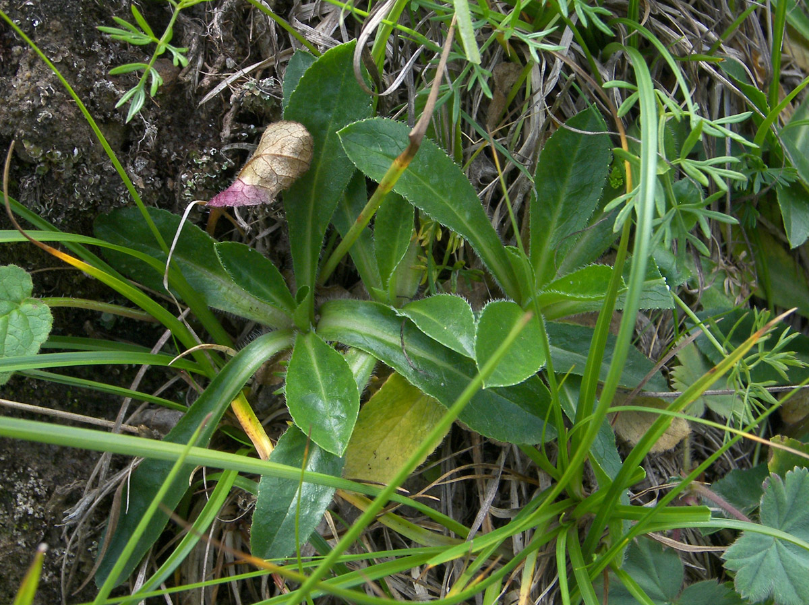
Input: The narrow linear leaf seen at column 181, row 435, length end to end?
(A) 0.602 m
(B) 0.146 m
(C) 0.072 m
(D) 0.296 m
Output: (C)
Input: What's the camera's distance to the narrow linear leaf seen at column 181, row 435?
(A) 0.090 m
(B) 0.047 m
(C) 0.174 m
Output: (C)
Input: teleop here, will the broad green leaf seen at column 330, row 162 fit between the pads at 0.031 m open?
(A) Yes
(B) No
Output: (A)
Input: Quick one: is the yellowing leaf seen at column 390, row 430 under 0.04 m wide?
(A) Yes
(B) No
Output: (A)
